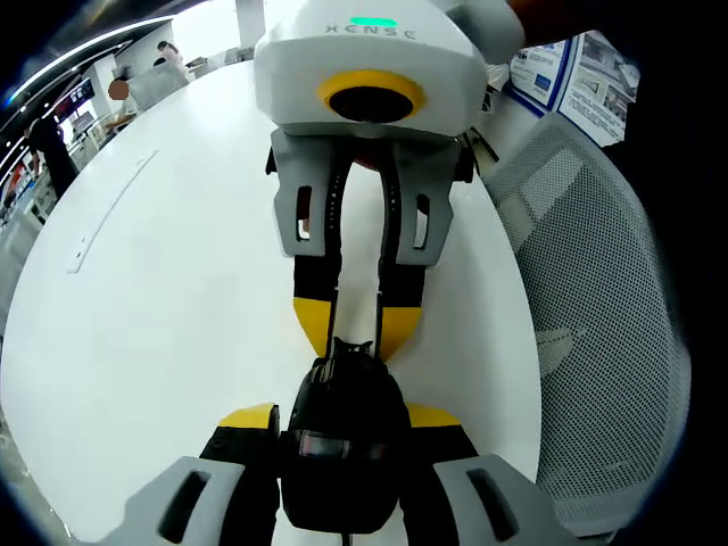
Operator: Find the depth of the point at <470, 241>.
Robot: The point at <470, 241> sits about 8.5 inches away.
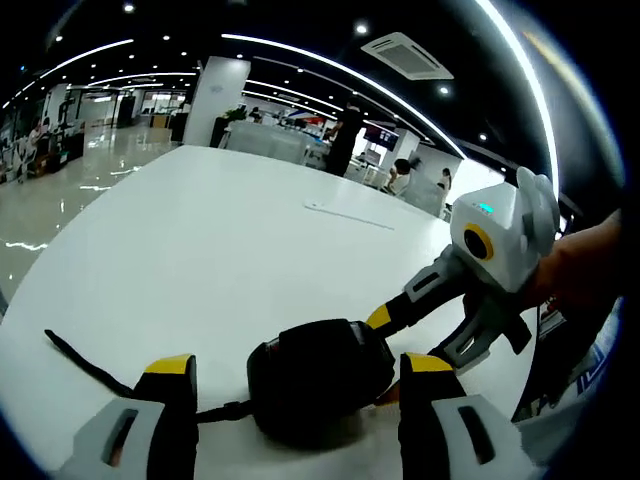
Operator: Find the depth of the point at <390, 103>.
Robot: The point at <390, 103> sits about 167.8 inches away.
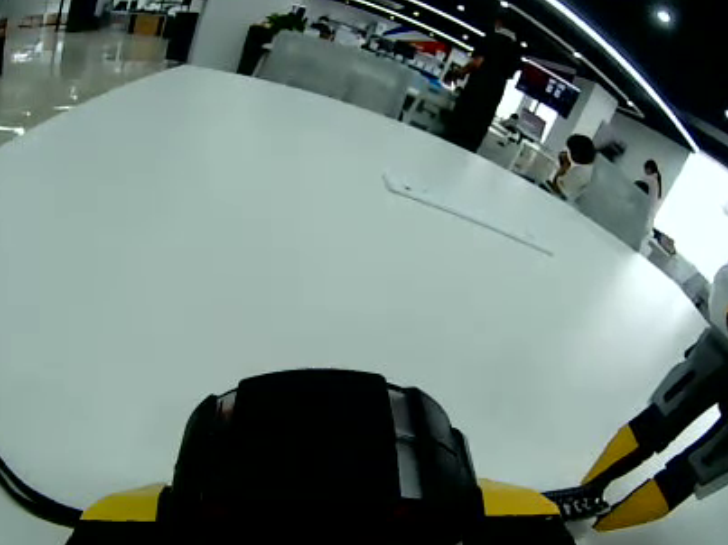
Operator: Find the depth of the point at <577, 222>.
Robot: The point at <577, 222> sits about 34.2 inches away.
